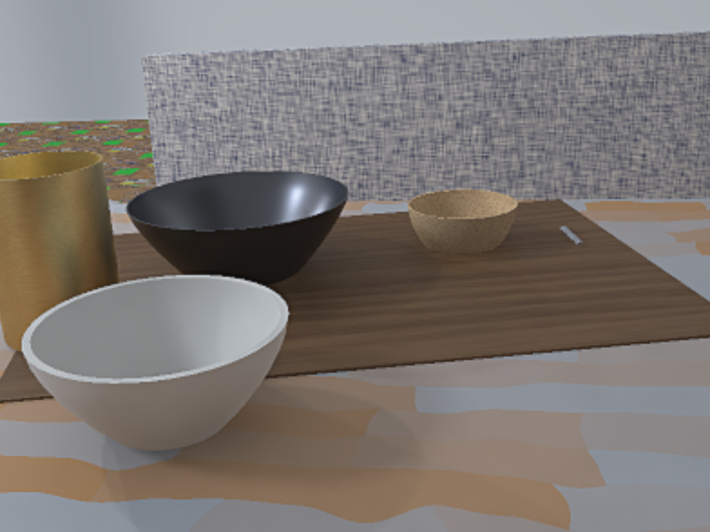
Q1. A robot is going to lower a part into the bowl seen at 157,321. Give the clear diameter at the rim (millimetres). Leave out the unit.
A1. 123

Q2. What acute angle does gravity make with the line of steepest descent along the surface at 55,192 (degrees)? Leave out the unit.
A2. 0

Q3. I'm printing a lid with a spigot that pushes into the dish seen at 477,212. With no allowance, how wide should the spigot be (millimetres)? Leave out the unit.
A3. 84

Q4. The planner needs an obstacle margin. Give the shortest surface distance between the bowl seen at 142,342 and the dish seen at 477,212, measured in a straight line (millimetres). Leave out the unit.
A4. 221

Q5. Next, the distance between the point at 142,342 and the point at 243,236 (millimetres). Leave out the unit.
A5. 117

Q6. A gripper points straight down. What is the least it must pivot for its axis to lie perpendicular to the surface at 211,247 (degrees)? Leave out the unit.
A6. 61

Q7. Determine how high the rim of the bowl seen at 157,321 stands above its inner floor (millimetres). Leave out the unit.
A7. 46

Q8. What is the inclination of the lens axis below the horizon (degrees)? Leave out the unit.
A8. 20

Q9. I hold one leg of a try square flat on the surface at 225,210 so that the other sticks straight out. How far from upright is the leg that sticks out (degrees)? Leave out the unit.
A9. 55

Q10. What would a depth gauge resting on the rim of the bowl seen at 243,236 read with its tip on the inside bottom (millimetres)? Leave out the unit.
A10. 50

